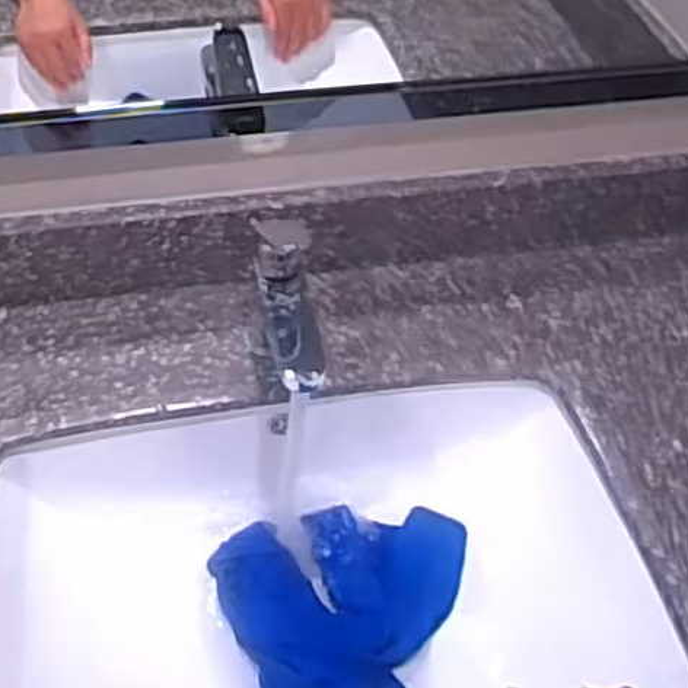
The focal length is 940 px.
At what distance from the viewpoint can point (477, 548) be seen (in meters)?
0.913

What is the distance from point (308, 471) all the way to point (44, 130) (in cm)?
58.3

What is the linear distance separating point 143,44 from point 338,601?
76.2 cm

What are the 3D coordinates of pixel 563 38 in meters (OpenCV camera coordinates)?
(0.286, -0.403, 1.266)

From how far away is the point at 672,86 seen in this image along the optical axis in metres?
1.104

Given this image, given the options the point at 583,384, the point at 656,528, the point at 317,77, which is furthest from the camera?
the point at 317,77

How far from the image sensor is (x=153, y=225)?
0.845 meters

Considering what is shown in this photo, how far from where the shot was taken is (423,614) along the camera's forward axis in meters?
0.886

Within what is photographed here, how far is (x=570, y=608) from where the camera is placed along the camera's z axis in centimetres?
88.4

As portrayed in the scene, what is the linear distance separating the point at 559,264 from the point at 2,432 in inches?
22.66

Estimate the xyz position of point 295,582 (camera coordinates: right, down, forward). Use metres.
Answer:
(-0.046, 0.218, 0.881)

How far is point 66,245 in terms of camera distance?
838 millimetres

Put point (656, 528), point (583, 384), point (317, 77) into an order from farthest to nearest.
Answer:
1. point (317, 77)
2. point (583, 384)
3. point (656, 528)

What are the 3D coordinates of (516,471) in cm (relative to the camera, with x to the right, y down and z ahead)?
(15.9, 11.8, 91.8)

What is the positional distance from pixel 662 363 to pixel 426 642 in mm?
340

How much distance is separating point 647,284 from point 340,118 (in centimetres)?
46.8

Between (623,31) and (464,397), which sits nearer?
(464,397)

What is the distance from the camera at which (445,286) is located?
963 mm

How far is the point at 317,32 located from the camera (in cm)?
127.5

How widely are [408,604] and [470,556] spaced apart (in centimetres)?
7.4

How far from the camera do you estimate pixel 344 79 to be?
129.8 centimetres

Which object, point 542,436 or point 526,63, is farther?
point 526,63
